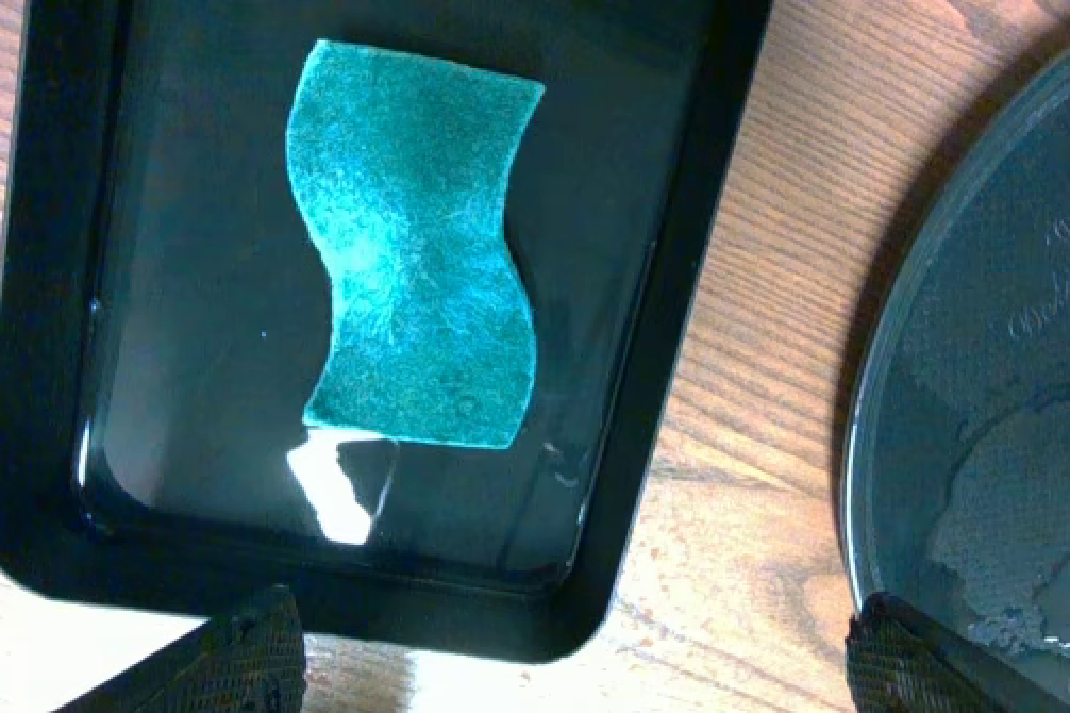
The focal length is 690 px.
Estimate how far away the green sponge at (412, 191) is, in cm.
20.2
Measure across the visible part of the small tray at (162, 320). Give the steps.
Physical size ≈ 19.0 cm
Edge pixels: (3, 263), (682, 334)
Size in the image = sqrt((682 - 3)^2 + (334 - 263)^2) = 683 px
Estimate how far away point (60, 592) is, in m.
0.198
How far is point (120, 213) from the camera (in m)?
0.213
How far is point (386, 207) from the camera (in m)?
0.203
